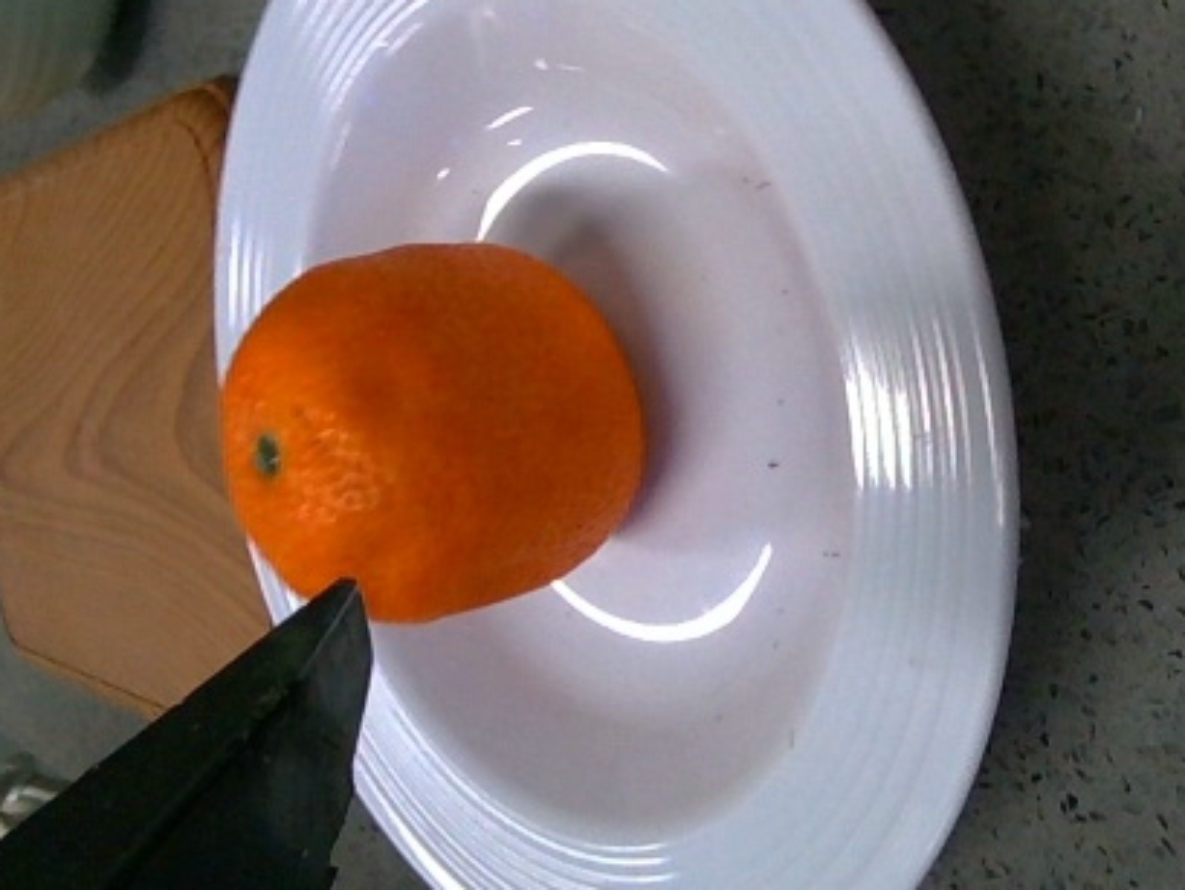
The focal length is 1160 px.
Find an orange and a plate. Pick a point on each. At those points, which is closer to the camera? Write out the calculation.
Orange: pixel (430, 407), depth ≈ 18.8 cm
Plate: pixel (682, 769), depth ≈ 21.4 cm
Compare the depths: 18.8 < 21.4
Closer to the camera: orange
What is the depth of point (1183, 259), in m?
0.160
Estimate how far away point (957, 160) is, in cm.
18.0
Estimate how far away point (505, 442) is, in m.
0.194
